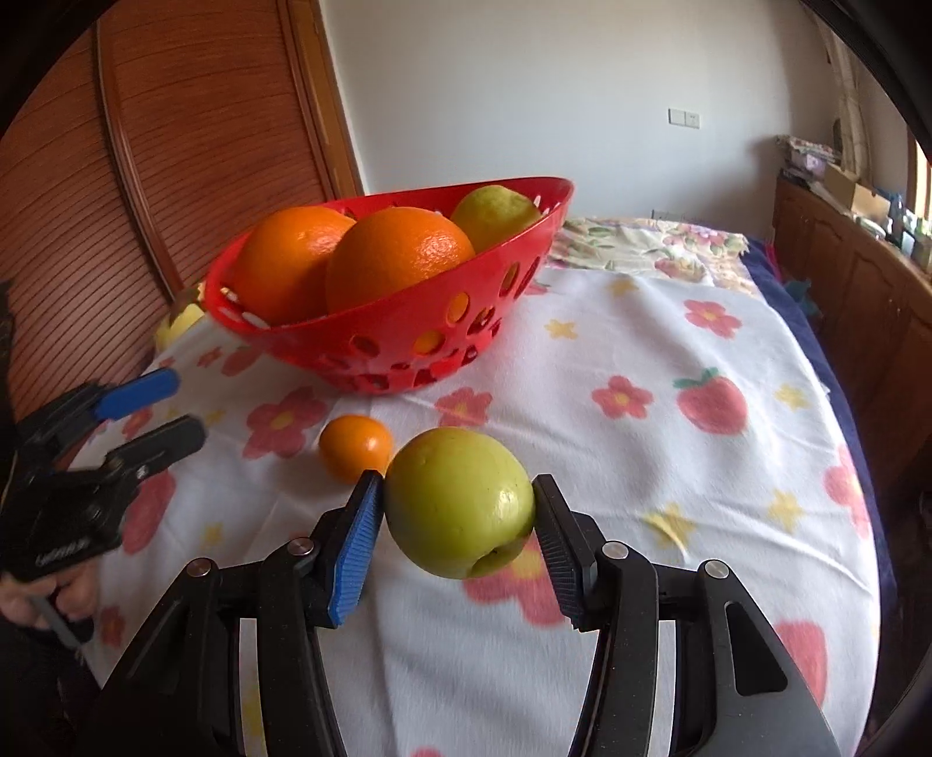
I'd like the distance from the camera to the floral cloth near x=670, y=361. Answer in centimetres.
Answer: 20.5 centimetres.
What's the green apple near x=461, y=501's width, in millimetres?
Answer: 45 millimetres.
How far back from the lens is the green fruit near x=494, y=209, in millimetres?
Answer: 183 millimetres.
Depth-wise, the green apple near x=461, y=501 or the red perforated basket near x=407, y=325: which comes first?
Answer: The green apple.
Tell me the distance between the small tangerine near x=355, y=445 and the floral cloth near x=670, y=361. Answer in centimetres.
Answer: 19.7 centimetres.
